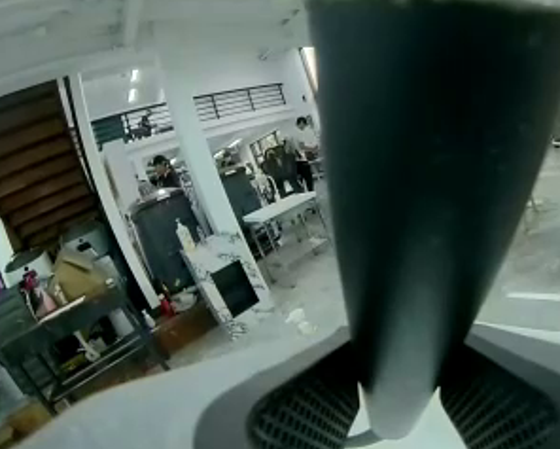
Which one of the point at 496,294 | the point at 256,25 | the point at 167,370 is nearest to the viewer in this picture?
the point at 496,294

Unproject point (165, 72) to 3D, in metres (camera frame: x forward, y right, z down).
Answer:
(2.646, -1.183, -1.397)

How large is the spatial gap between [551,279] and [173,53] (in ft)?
12.209

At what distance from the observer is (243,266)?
8.279 ft

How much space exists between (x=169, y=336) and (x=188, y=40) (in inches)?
111.26

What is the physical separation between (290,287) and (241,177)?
130.8cm

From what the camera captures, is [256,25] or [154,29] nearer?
[154,29]

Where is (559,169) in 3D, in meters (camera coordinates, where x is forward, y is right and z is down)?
(2.490, 3.569, -0.659)

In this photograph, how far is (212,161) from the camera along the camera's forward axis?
288.4 cm

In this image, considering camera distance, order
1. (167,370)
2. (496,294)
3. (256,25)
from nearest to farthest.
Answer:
(496,294), (167,370), (256,25)

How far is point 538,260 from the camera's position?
1.452 metres

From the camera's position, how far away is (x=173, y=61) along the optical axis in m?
2.668

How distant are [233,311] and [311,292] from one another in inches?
28.17

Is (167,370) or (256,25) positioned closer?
(167,370)

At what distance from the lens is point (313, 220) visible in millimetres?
4334

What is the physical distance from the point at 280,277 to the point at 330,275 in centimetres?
65.7

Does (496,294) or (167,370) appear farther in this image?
(167,370)

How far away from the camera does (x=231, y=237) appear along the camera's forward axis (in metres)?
2.496

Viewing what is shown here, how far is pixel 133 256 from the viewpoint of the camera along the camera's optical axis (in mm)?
2776

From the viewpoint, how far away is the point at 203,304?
279.5 centimetres

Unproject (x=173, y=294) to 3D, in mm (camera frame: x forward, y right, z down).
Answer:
(2927, -1059, 680)

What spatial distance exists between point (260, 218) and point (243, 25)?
225.6 cm

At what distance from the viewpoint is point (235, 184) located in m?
3.232
